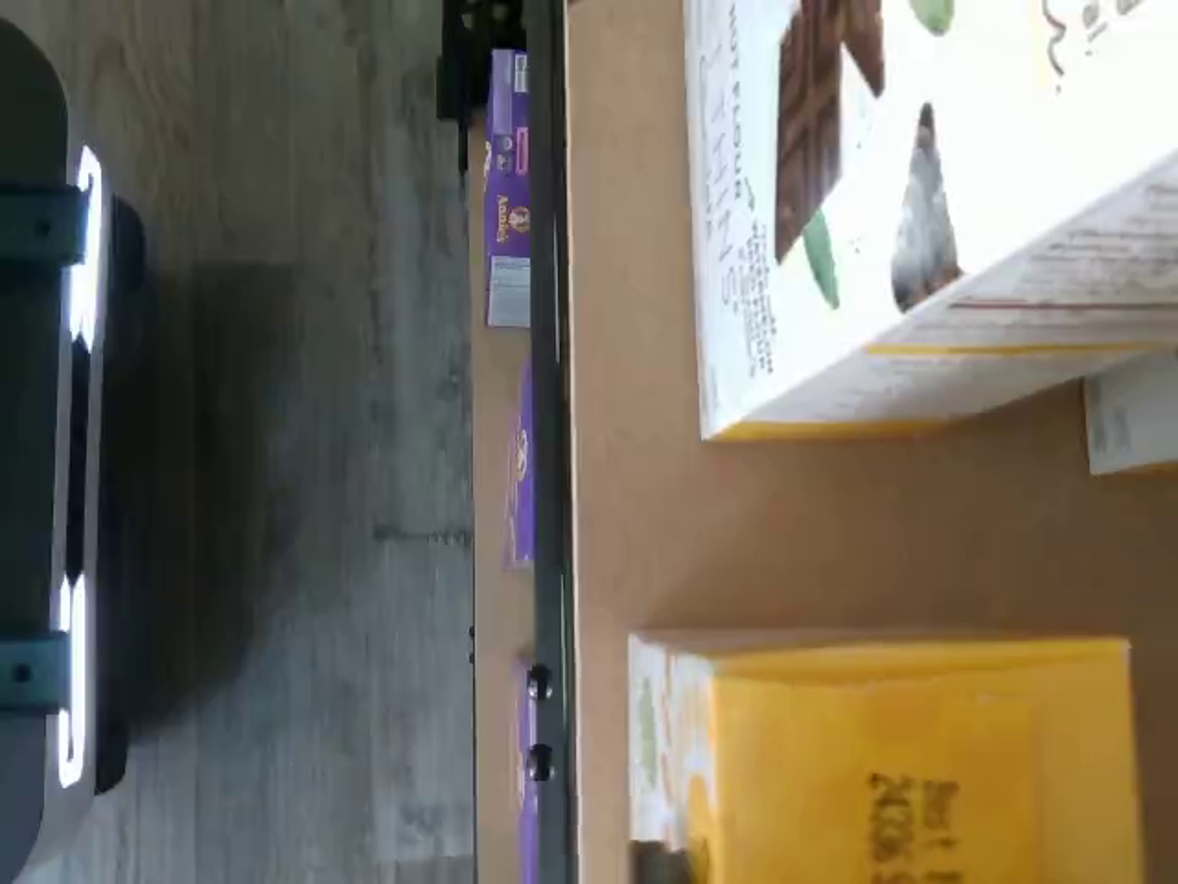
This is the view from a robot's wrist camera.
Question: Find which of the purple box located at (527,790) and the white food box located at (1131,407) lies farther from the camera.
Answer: The purple box is farther.

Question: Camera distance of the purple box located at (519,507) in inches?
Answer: Approximately 29.0 in.

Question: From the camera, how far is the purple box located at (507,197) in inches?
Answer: Looks like 28.4 in.

